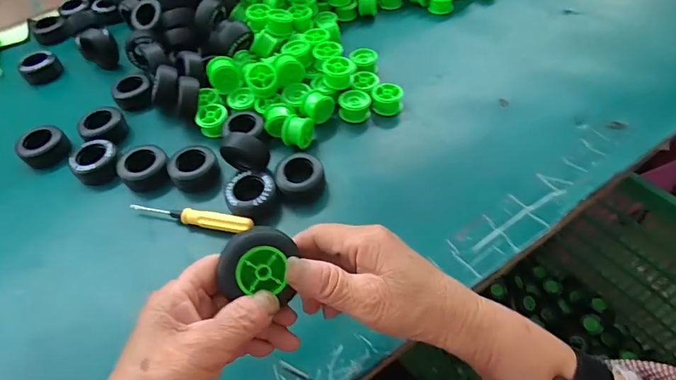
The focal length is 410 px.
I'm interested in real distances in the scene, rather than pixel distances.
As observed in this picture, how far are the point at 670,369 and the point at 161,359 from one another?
27.7 cm

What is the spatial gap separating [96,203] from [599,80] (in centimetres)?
58.3

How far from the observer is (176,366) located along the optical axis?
0.193 m

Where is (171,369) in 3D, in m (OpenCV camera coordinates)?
(-0.077, 0.083, 0.192)

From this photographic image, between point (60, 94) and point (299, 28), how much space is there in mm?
345

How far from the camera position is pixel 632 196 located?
772mm

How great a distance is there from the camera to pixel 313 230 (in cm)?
26.0

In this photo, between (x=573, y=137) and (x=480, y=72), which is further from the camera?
(x=480, y=72)

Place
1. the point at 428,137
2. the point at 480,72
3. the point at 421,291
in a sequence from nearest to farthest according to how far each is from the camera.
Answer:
1. the point at 421,291
2. the point at 428,137
3. the point at 480,72

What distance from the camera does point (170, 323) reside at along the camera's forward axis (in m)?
0.212

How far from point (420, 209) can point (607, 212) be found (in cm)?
62.6

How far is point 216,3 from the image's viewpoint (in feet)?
1.724

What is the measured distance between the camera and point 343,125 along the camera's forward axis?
0.473 meters

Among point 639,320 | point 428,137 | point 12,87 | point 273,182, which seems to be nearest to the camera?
point 273,182

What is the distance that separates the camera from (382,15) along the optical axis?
60.6 centimetres

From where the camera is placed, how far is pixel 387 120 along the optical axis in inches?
18.59

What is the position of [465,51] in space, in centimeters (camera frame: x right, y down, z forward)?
(16.7, -18.2, 54.3)

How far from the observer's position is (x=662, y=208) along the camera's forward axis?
28.56 inches

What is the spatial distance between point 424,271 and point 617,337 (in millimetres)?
894

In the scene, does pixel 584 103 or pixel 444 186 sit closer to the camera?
pixel 444 186

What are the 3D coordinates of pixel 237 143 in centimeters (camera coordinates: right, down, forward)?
(-9.8, -4.5, 40.0)

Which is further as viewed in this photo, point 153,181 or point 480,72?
point 480,72

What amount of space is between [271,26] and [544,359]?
466 mm
